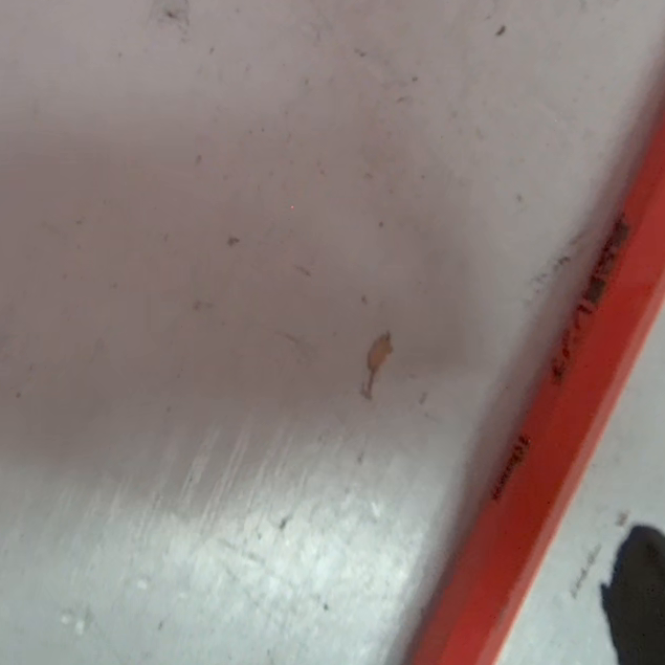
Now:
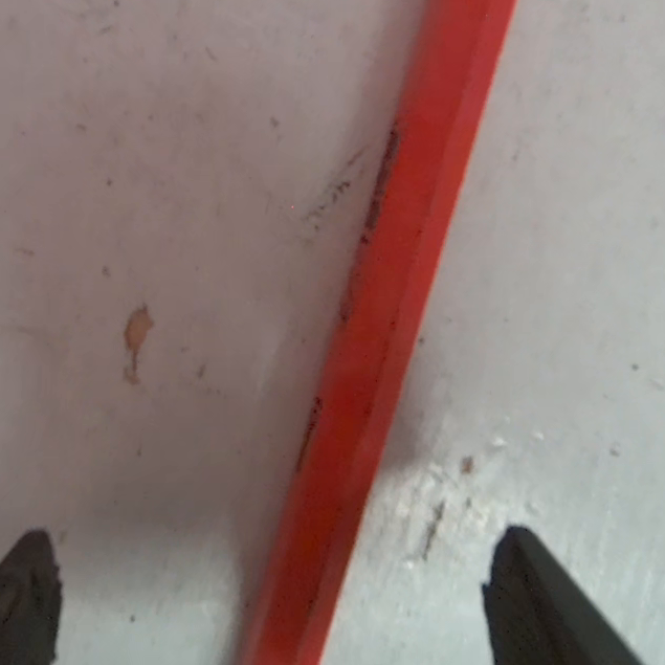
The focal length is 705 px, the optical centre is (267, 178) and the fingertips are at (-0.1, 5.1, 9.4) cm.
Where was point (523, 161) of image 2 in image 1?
out of view
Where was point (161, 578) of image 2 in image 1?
[357, 574]
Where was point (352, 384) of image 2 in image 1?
[563, 430]
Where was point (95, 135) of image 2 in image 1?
[377, 184]
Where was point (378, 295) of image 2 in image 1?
[594, 357]
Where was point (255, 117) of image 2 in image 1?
[504, 191]
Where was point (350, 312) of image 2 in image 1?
[564, 368]
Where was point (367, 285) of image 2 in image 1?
[584, 347]
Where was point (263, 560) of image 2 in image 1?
[443, 572]
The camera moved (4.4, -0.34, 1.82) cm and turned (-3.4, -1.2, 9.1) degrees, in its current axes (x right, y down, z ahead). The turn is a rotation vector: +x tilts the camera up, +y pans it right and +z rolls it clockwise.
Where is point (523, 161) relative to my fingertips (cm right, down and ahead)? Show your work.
Match in image 1: out of view, so can't triangulate
Estimated depth ≈ 10.7 cm
Right of the camera = (x - centre x) · depth / focal length = (523 - 267) · 10.7 / 705 = 3.9 cm
Down from the camera = (y - centre y) · depth / focal length = (161 - 178) · 10.7 / 705 = -0.3 cm
From the fingertips = (right, down, depth) - fingertips = (3.9, -0.3, 10.7) - (-0.1, 5.1, 9.4) = (4.0, -5.4, 1.3) cm
Between the fingers? no
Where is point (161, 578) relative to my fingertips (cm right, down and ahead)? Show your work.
Match in image 1: (357, 574)
Lens distortion: small
Corrected for the turn = (357, 574) rotated by (3.4, 1.2, -9.1) degrees = (426, 503)
Shift in x = 426 - 161 = 265 px
Pixels from centre = 426 - 267 = 159 px
Depth = (focal length · move right - pixels from centre · move ahead) / shift = (705 · 4.4 - 159 · 1.82) / 265 = (3102 - 289.38) / 265 = 2812.62 / 265 = 10.6 cm
Right of the camera ≈ -1.6 cm
Down from the camera ≈ 5.6 cm
From the fingertips = (right, down, depth) - fingertips = (-1.6, 5.6, 10.6) - (-0.1, 5.1, 9.4) = (-1.5, 0.5, 1.2) cm
Between the fingers? maybe
